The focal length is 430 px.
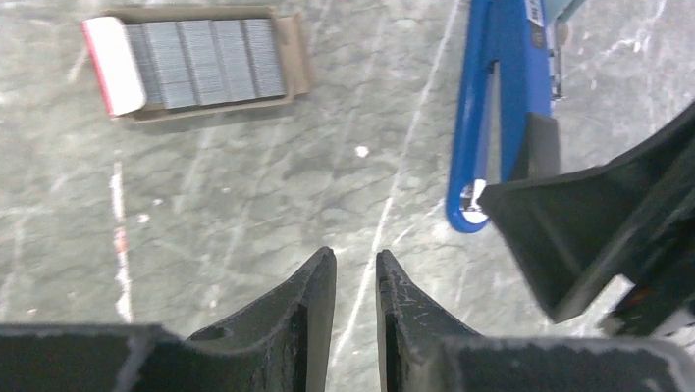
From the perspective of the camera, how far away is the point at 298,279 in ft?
0.366

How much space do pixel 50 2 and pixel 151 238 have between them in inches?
3.80

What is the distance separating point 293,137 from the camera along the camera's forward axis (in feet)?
0.702

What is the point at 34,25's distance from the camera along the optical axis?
6.41 inches

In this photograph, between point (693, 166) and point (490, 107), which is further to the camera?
point (490, 107)

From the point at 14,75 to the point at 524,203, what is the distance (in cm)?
20.9

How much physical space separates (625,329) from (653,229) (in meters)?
0.043

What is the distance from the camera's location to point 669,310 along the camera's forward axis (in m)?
0.137

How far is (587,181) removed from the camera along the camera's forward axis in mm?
160

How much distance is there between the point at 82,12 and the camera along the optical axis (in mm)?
169

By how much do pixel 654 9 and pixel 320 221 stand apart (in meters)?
0.377

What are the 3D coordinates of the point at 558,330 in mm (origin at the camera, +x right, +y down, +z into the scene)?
(175, 112, 337)

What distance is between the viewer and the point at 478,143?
0.263 m

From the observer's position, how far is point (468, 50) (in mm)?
261

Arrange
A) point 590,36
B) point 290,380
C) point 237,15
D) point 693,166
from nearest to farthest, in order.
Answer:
1. point 290,380
2. point 693,166
3. point 237,15
4. point 590,36

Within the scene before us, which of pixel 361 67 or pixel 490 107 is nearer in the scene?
pixel 361 67

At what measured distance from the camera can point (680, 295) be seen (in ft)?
0.441

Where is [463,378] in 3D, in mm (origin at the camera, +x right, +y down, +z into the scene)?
(9, 14, 32)

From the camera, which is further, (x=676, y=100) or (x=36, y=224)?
(x=676, y=100)

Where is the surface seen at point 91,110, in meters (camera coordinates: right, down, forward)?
(-0.101, -0.034, 0.173)

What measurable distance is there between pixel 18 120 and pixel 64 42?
0.034 m

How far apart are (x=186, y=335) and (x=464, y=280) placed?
174mm

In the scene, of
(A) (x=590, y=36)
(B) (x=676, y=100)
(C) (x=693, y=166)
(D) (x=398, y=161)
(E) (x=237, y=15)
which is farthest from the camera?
(B) (x=676, y=100)
